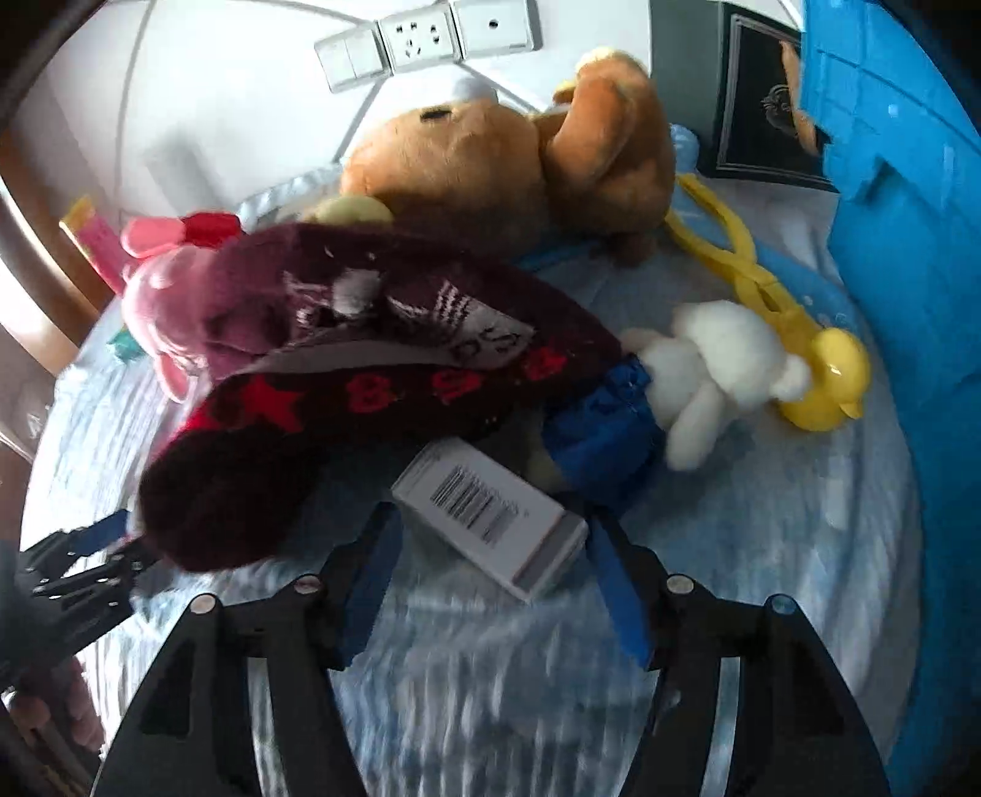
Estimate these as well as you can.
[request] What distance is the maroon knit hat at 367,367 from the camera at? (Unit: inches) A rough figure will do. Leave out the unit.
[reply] 5
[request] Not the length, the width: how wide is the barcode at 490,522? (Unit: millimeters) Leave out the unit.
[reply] 15
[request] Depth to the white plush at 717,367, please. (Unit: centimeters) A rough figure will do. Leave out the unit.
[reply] 12
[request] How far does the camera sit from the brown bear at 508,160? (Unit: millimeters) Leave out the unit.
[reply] 126
